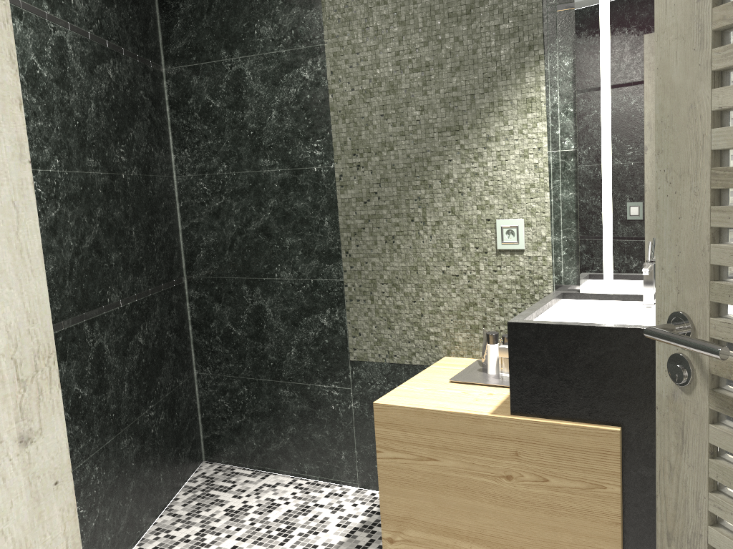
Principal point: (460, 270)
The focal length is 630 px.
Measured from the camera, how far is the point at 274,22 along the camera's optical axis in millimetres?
3003

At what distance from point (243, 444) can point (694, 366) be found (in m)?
2.94

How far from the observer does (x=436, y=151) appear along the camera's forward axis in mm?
2758

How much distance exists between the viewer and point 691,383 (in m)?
1.16

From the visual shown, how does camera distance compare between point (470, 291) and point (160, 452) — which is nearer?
point (470, 291)

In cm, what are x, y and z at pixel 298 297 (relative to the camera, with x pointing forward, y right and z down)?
(317, -82, 14)

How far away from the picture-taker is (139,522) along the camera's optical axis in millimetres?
2792

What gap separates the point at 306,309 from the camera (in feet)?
10.4

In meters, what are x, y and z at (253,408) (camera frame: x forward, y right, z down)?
(3.40, -1.12, 0.75)

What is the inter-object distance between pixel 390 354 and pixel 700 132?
2.15 m

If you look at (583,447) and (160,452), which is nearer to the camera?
(583,447)

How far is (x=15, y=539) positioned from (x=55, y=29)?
8.40 feet

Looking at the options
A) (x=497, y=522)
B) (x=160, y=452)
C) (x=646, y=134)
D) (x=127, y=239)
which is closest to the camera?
(x=497, y=522)

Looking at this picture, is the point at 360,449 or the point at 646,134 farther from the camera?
the point at 360,449

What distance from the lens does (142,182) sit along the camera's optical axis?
3.00m

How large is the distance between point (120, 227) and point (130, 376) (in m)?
0.66

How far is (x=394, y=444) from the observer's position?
229 cm

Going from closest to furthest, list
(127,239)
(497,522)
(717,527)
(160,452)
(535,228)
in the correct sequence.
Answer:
(717,527) → (497,522) → (535,228) → (127,239) → (160,452)

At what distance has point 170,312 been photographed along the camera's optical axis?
3.25 meters

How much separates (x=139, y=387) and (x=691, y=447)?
254 centimetres

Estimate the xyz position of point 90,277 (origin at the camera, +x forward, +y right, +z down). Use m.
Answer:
(2.49, -1.47, 0.03)

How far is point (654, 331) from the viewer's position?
1.12 meters

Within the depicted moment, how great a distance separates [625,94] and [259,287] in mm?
2045
